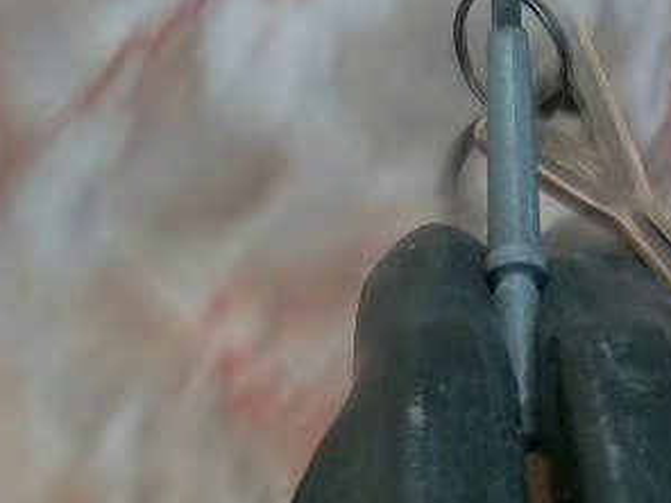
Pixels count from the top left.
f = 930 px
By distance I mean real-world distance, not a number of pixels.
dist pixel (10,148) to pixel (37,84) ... 0.9 inches
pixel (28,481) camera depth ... 13.7 inches
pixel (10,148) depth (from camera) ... 12.2 inches
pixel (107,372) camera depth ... 13.8 inches
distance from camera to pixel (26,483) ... 13.7 inches
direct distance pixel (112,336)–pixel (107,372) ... 0.6 inches
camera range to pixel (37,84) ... 12.2 inches
